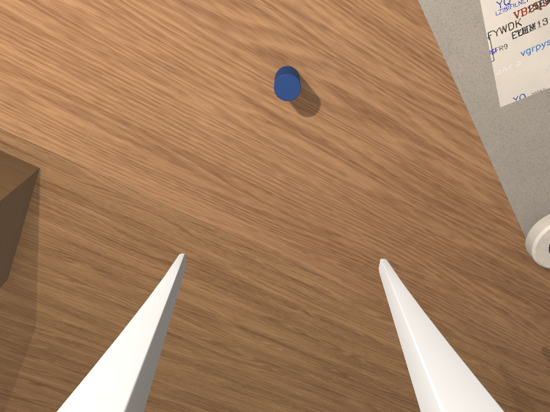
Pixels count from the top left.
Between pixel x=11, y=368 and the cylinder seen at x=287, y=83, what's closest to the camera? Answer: the cylinder seen at x=287, y=83
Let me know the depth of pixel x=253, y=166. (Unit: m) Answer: 0.518 meters
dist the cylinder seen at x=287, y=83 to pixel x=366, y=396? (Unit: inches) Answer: 65.5 inches
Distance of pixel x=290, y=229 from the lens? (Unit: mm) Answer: 567 millimeters
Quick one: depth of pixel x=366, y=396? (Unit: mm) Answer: 1736 millimeters
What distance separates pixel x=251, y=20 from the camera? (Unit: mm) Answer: 430 millimeters
